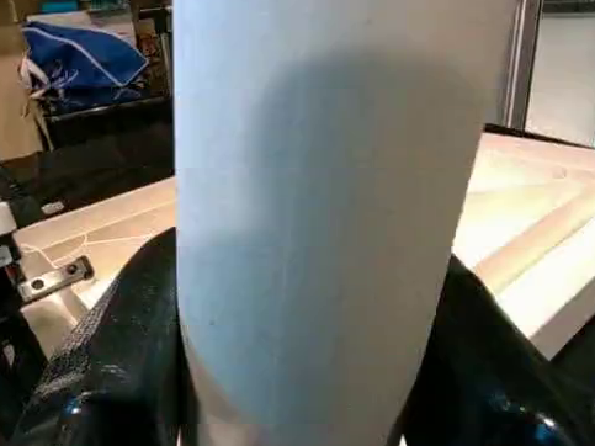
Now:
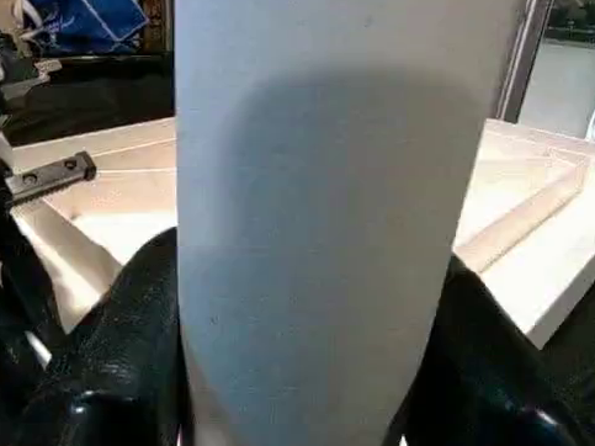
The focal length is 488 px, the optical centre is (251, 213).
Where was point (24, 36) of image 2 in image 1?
[33, 95]
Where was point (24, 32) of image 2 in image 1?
[32, 92]
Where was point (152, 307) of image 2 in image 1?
on the gripper
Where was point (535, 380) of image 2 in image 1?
on the gripper
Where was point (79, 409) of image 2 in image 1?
on the gripper
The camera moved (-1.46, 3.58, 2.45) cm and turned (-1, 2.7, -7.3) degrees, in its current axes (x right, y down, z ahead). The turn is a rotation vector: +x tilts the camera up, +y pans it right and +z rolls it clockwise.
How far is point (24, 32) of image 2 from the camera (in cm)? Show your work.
Same point in image 1: (32, 92)
Lens distortion: small
Without the rotation = (32, 92) rotated by (1, -2.7, 7.3) degrees = (21, 51)
Shift in y = 51 - 32 = 19 px
Pixels from centre = 51 - 213 = -162 px
Depth = (focal length × move down - pixels from centre × move ahead) / shift = (488 × 3.58 - (-162) × 2.45) / 19 = (1747.04 - (-396.9)) / 19 = 2143.94 / 19 = 112.8 cm
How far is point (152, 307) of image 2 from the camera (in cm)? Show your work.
Same point in image 1: it moves with the camera, so can't triangulate
Depth ≈ 6.7 cm
